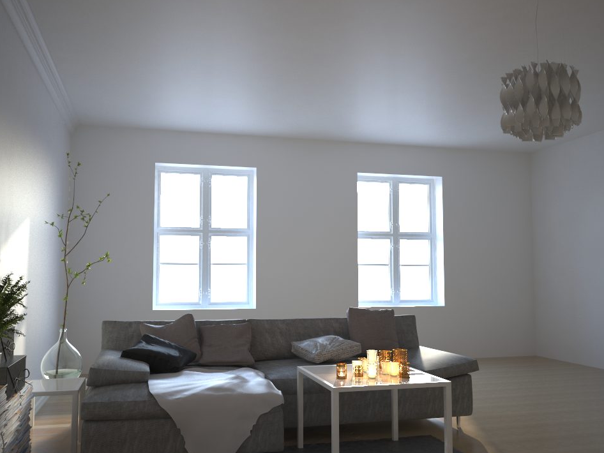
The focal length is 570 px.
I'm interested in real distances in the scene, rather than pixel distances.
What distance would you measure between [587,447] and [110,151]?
5.43 metres

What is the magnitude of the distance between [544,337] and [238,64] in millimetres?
5547

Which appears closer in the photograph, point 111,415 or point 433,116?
point 111,415

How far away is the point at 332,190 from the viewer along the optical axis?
7151 mm

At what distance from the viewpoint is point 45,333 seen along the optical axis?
4.97 meters

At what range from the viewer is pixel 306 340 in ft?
14.1

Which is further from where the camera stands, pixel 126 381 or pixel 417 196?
pixel 417 196

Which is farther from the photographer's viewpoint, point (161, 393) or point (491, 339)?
point (491, 339)

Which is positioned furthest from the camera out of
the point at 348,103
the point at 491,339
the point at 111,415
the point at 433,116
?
the point at 491,339

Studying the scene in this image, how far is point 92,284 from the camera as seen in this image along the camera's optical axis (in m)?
6.29

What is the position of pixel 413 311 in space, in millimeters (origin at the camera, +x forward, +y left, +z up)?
(7303, -1436, -1099)

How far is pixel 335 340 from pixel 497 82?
272 cm

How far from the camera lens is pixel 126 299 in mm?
6376

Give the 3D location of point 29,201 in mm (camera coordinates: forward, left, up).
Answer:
(4209, 2038, 184)

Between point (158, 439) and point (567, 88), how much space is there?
104 inches

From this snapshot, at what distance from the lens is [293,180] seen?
7023 millimetres

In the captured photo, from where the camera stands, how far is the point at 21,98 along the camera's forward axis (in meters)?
3.89

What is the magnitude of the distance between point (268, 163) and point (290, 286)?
1541 millimetres

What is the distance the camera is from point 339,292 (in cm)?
706

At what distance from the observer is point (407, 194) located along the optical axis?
7701mm

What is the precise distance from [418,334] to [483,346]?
95 cm

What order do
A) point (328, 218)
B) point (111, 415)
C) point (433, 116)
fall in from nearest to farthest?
point (111, 415) < point (433, 116) < point (328, 218)

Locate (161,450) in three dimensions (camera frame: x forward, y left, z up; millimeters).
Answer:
(2972, 747, -1190)
